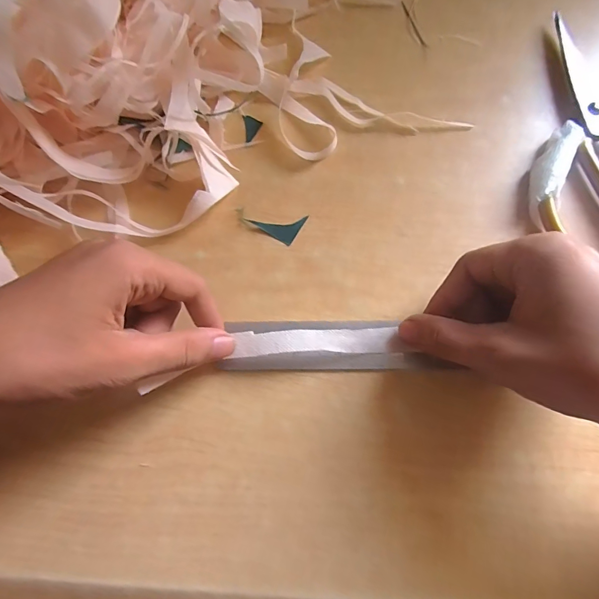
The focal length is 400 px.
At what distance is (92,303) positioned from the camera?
16.9cm

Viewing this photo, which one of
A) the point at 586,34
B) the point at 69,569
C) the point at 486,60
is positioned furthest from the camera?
the point at 586,34

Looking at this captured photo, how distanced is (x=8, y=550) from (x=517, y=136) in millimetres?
400

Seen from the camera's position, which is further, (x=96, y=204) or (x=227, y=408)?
(x=96, y=204)

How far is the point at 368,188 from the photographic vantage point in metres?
0.266

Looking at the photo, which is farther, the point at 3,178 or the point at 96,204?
the point at 96,204

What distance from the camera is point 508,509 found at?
8.45 inches

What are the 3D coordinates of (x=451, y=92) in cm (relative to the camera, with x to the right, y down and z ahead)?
(11.0, -14.9, 28.4)

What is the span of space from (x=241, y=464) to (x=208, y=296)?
96 millimetres

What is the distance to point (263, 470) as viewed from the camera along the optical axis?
221 mm

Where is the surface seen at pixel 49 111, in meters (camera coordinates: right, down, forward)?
(-0.148, -0.111, 0.233)

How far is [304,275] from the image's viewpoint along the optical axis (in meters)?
0.253

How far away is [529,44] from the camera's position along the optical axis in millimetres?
290

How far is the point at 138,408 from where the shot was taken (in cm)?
23.3

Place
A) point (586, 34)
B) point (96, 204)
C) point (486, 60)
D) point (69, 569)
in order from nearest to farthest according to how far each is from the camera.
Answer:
point (69, 569) → point (96, 204) → point (486, 60) → point (586, 34)

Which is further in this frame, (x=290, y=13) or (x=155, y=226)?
(x=290, y=13)

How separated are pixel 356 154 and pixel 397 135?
0.032 metres

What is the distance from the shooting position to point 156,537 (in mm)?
214

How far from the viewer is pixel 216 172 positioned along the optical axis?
0.846 ft

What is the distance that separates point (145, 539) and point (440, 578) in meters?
0.158

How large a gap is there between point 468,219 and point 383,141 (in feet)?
0.260

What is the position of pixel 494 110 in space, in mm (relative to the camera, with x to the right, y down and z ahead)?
(137, -133, 277)

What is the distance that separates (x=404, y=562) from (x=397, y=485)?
0.122 feet
